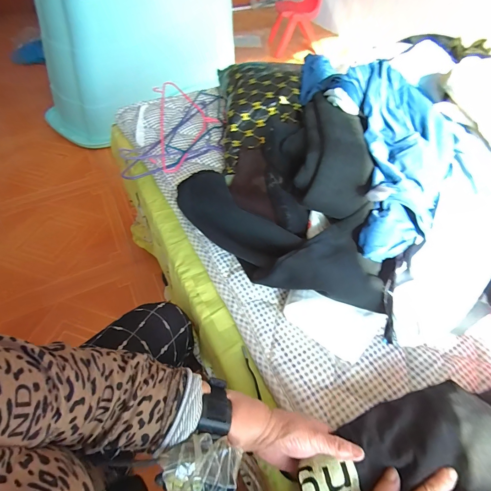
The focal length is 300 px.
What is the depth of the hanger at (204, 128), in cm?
81.9
